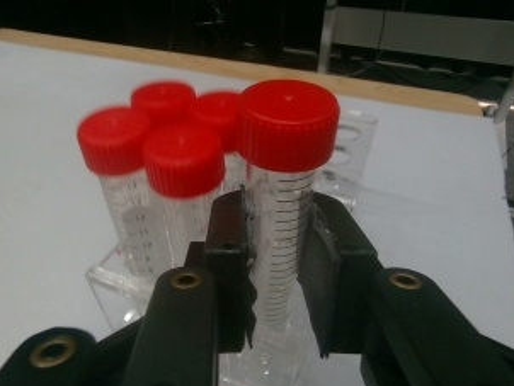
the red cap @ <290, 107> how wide 2 cm.
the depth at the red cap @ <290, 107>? 7 cm.
